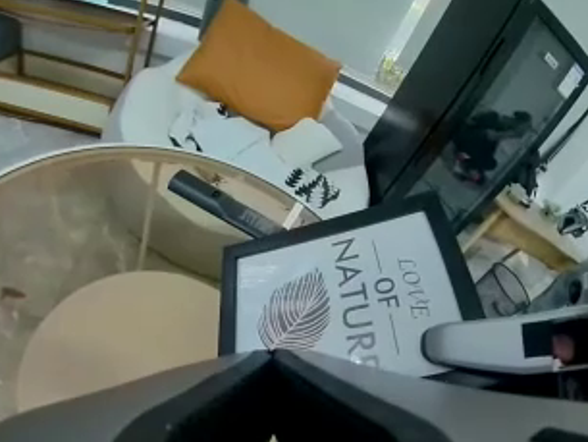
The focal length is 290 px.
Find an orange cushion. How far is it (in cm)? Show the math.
Pixel: (249, 66)
Edge pixels: (204, 38), (321, 110)
Span in the image = √((321 - 204)² + (110 - 38)²) = 137 px
True span ≈ 50.8 cm
Distance from the camera = focal length · true span / span in the image = 290 · 50.8 / 137 = 107.5 cm
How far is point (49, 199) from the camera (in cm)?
36.4
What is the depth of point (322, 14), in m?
1.223
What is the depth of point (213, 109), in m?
1.004
